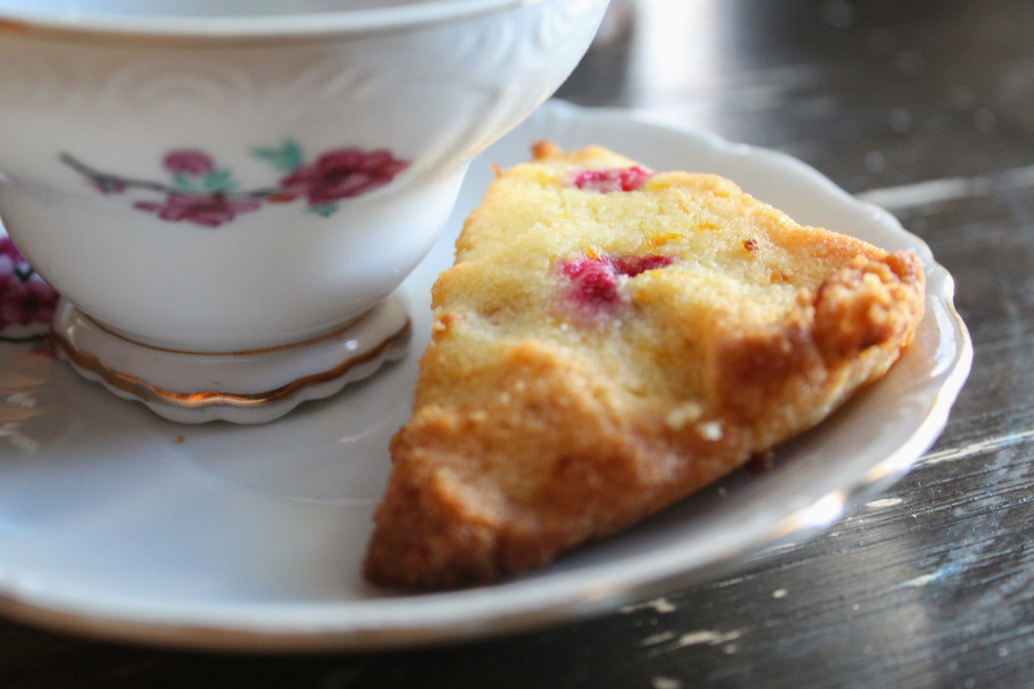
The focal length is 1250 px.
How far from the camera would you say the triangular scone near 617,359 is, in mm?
146 mm
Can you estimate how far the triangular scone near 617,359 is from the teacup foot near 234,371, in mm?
56 mm
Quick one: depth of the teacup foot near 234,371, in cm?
17.2 cm
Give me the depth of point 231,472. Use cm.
16.3 cm
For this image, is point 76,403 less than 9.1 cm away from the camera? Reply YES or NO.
NO
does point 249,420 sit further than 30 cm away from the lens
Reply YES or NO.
NO
